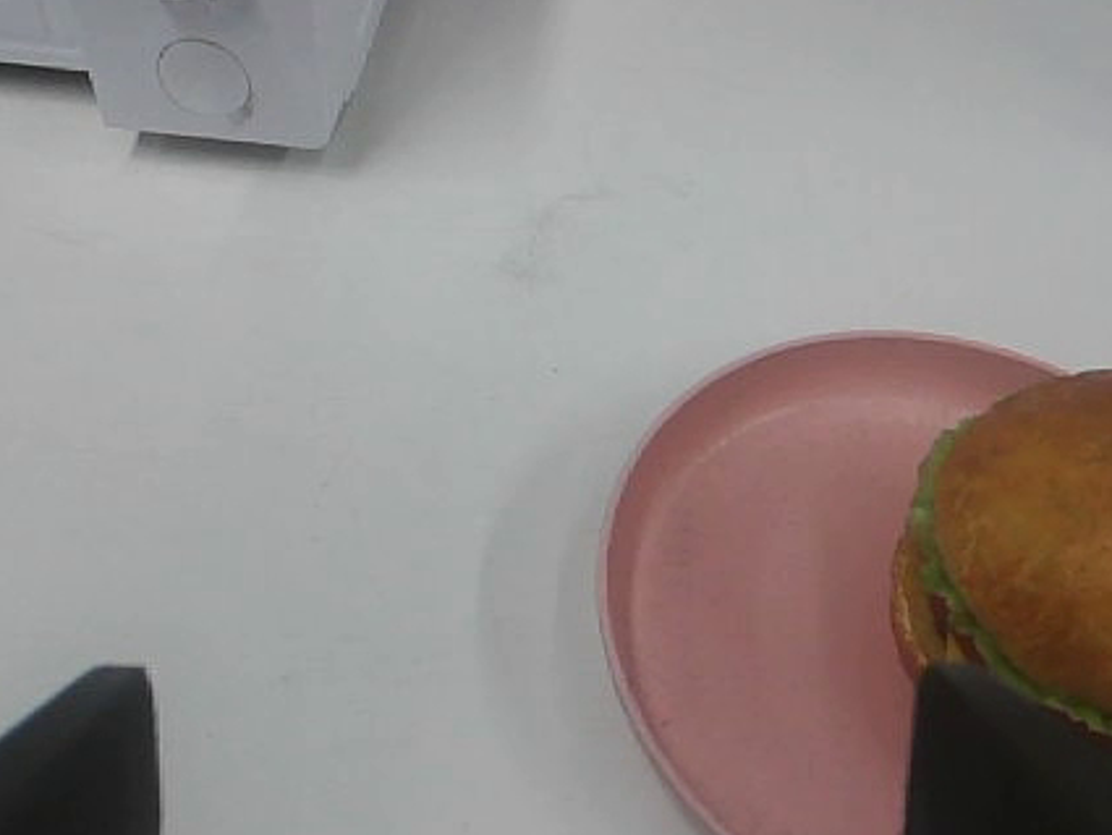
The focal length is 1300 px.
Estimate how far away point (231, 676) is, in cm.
38.7
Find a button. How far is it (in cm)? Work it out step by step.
Pixel: (202, 74)
Opposite edges: (160, 77), (247, 77)
Size in the image = 247 − 160 = 87 px
Actual size ≈ 3.4 cm
Distance = focal length × actual size / size in the image = 1300 × 3.4 / 87 = 50.8 cm
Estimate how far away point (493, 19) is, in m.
0.610
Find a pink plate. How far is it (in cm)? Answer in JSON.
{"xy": [760, 506], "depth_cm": 42.1}
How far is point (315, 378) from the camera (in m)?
0.464
